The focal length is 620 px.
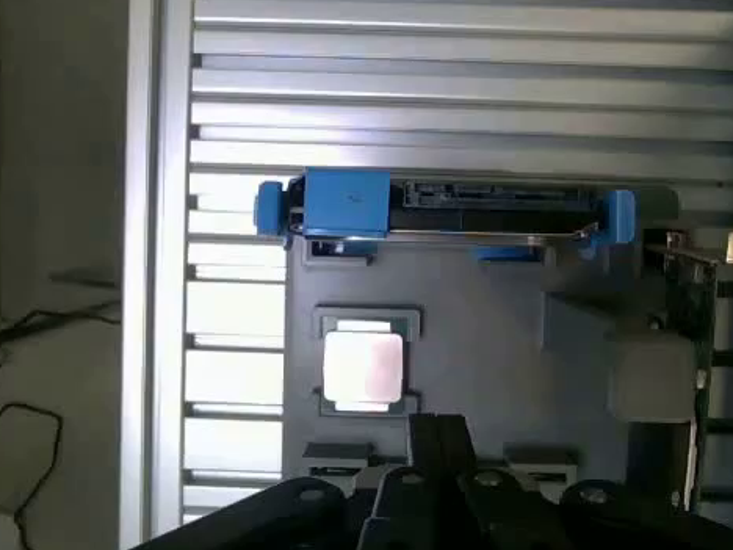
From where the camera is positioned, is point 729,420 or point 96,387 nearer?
point 729,420

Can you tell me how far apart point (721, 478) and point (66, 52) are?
124.4 cm

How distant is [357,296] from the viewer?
1.127ft

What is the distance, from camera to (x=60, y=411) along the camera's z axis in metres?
1.241

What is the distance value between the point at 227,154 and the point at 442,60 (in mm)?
132

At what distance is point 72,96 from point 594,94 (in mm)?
1103

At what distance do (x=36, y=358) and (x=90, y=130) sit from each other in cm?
45.8

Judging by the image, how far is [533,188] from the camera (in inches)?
7.51

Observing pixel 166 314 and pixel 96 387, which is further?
pixel 96 387

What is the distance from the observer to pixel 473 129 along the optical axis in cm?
34.1

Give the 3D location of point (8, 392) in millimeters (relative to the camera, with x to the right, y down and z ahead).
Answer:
(-707, 232, 1245)

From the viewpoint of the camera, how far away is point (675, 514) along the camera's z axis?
94 millimetres

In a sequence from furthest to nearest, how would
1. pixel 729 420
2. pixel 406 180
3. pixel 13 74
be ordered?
pixel 13 74, pixel 729 420, pixel 406 180

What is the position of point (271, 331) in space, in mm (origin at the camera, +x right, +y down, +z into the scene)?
(-54, 32, 355)

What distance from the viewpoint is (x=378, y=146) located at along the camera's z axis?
0.345 m

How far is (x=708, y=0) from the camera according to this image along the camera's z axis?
0.327 m

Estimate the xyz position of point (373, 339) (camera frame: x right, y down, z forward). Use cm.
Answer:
(0.4, 3.4, 33.1)

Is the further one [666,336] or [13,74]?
[13,74]

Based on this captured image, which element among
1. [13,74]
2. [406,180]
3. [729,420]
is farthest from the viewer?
[13,74]

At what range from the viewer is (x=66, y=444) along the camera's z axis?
1.244m

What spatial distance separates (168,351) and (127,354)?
0.90 inches

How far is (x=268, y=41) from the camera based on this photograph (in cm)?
34.6

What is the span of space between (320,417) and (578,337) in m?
0.149
